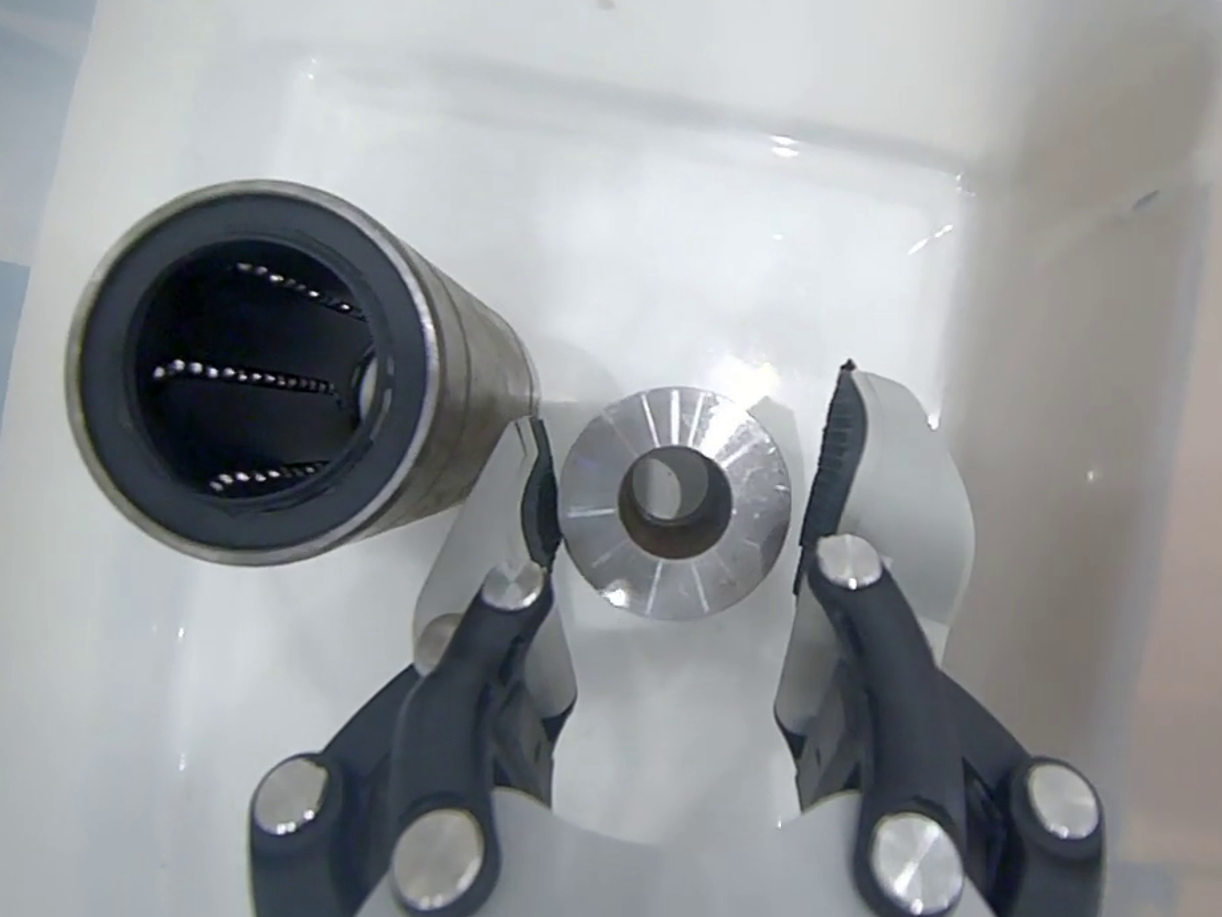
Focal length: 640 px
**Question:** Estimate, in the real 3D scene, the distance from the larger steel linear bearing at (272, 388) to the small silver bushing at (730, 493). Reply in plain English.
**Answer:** Around 0.082 m.

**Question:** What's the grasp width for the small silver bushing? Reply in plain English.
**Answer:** That'd be about 0.037 m.

